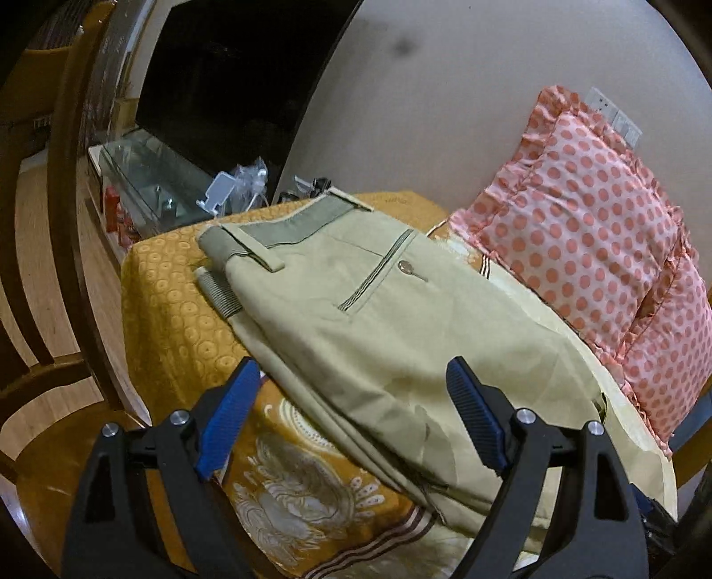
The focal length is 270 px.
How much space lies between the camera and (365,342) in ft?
0.427

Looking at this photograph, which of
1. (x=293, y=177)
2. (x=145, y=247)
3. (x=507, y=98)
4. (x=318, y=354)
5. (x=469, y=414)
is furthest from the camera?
(x=293, y=177)

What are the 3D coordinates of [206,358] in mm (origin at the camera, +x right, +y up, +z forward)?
(-72, -32, 115)

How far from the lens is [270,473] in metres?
0.107

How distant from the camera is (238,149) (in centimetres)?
63.2

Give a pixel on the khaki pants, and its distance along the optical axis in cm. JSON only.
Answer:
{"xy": [383, 339], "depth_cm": 14.0}

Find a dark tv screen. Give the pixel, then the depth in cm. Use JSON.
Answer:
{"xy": [240, 75], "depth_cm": 54.0}

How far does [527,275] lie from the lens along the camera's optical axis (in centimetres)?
43.8

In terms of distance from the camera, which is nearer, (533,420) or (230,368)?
(533,420)

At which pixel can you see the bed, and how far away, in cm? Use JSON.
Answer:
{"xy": [178, 321], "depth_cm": 12.1}

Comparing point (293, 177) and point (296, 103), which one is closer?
point (296, 103)

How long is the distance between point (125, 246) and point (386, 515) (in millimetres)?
906

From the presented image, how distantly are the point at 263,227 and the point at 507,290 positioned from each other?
34.6cm

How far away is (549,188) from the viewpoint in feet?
1.305

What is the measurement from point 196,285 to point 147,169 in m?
1.105

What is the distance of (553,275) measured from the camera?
0.410 metres

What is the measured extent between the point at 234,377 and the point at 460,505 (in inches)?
4.59

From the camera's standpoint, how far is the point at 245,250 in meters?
0.143

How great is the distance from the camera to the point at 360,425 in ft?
0.353

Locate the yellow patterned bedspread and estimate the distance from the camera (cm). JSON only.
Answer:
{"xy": [307, 485], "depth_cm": 10.1}

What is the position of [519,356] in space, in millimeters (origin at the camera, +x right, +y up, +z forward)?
(116, -45, 164)
